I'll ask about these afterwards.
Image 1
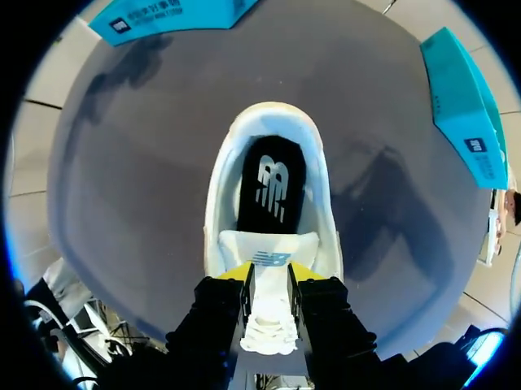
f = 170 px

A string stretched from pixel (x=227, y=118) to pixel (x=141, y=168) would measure 5.5 inches.
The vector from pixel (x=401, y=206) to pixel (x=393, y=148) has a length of 3.5 inches.
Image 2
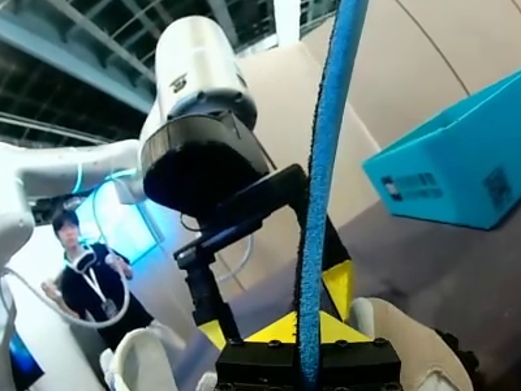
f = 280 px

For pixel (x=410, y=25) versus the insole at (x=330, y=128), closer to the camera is the insole at (x=330, y=128).
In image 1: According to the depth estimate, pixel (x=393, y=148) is 7.8 inches from the camera.
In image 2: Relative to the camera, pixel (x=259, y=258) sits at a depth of 70.1 inches.
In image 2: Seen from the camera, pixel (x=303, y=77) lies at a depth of 68.9 inches.
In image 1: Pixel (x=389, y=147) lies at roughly 7.8 inches from the camera.
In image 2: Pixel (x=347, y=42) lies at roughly 2.9 inches from the camera.
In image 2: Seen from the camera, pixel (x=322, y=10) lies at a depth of 203.5 inches.
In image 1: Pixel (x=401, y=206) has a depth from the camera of 8.2 inches.
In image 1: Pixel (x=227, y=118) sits 7.3 inches from the camera.
